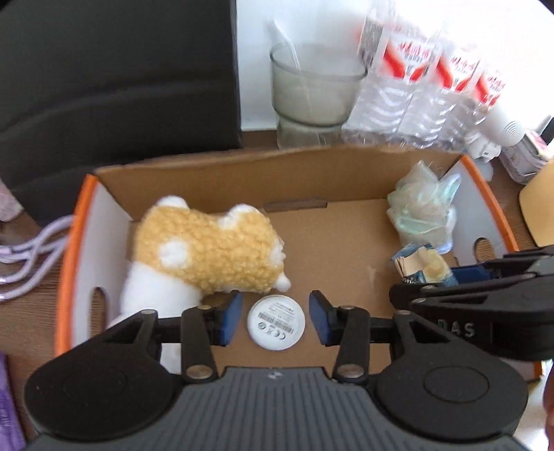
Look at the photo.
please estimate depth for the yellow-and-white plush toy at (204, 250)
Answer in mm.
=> Around 153 millimeters.
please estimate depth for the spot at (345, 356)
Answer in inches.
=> Somewhere near 3 inches.
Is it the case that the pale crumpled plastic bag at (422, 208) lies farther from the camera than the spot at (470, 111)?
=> no
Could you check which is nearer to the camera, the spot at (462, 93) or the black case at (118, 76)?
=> The black case at (118, 76) is closest.
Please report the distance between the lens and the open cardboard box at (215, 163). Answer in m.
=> It's 0.17 meters away.
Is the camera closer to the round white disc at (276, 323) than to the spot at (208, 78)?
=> no
